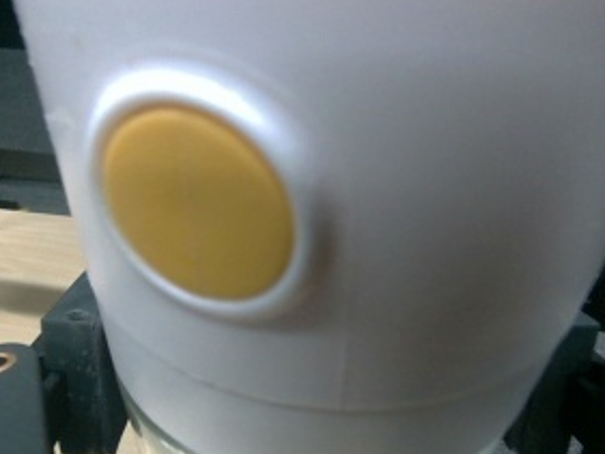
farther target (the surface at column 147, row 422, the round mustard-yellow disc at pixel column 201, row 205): The surface at column 147, row 422.
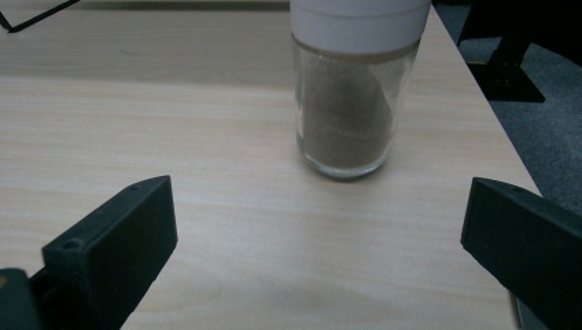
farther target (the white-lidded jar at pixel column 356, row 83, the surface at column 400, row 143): The surface at column 400, row 143.
